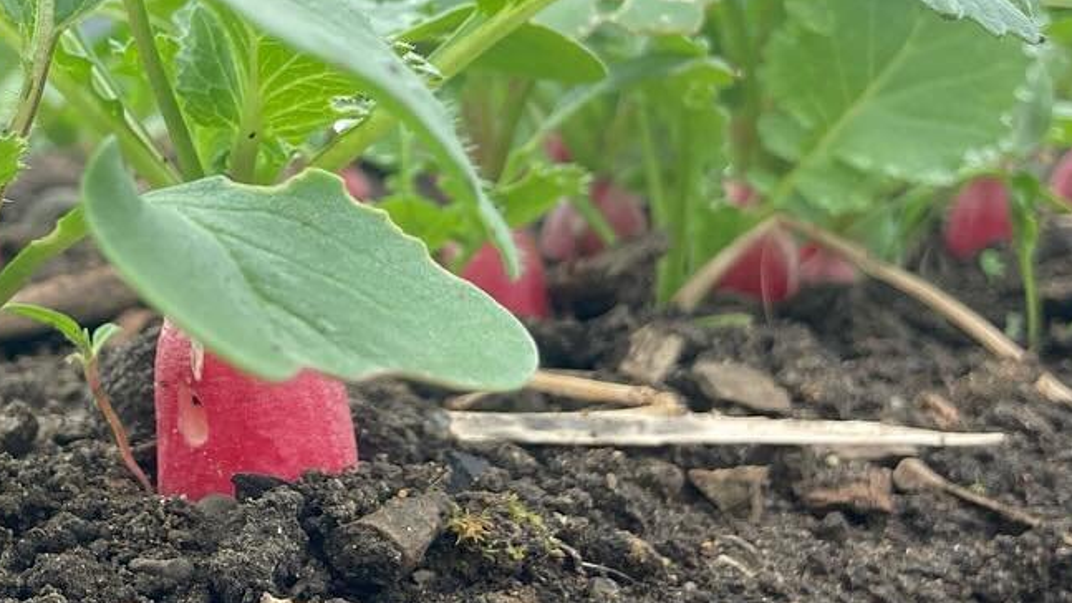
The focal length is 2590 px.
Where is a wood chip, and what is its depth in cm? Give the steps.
Position in the image: (701, 431)
Opposite edges: (448, 426), (1001, 441)
Apparent size = √((1001 - 448)² + (441 - 426)²) = 553 px
Physical size ≈ 7.2 cm
Distance from the camera = focal length · physical size / apparent size = 2590 · 7.2 / 553 = 33.7 cm
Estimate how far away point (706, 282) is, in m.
0.409
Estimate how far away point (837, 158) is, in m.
0.394
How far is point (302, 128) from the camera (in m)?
0.284
